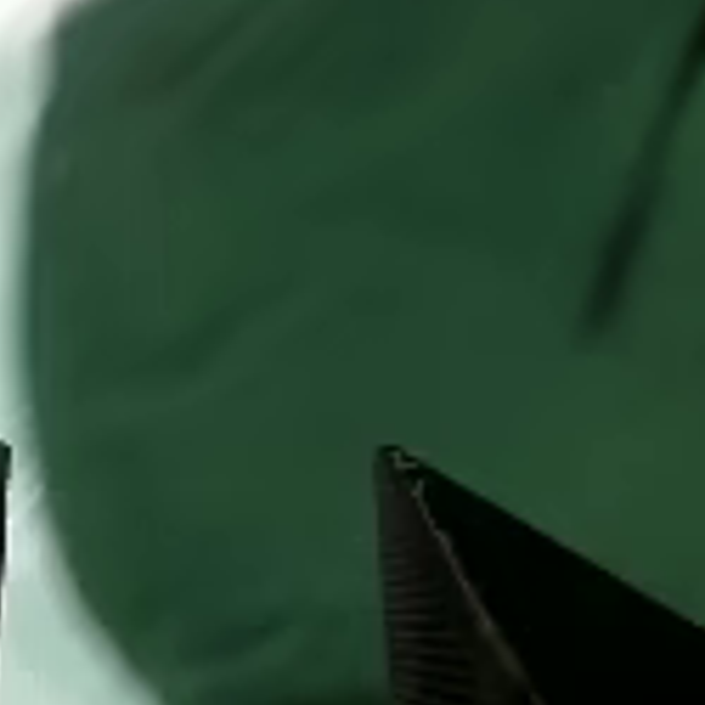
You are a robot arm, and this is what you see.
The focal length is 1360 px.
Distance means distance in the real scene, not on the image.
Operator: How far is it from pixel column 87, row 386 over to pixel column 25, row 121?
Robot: About 2.8 inches, straight-line.
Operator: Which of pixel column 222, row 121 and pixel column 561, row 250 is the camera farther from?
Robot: That would be pixel column 561, row 250.
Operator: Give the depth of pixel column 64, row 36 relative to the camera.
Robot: Around 10.1 inches.
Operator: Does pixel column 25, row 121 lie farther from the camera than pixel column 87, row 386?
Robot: no
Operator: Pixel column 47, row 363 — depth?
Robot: About 12.0 inches from the camera.
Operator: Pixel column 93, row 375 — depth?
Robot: Approximately 12.3 inches.
